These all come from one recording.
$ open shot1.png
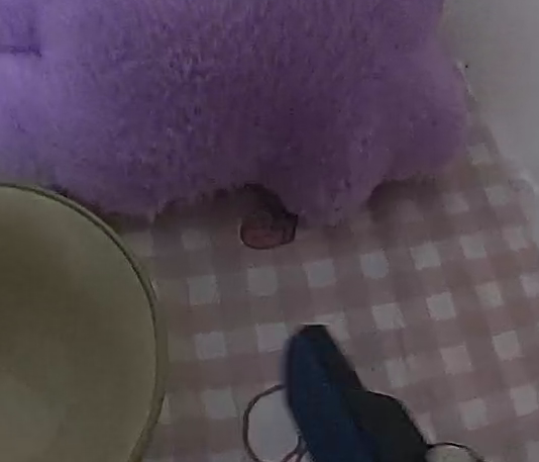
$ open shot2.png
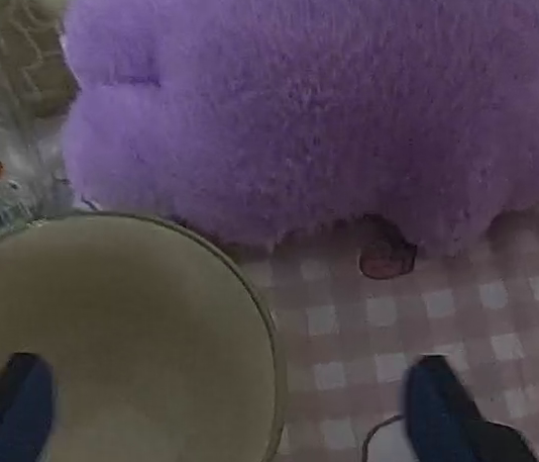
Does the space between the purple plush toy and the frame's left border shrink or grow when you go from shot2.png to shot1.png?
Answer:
shrink
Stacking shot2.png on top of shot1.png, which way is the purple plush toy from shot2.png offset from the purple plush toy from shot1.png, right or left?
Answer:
right
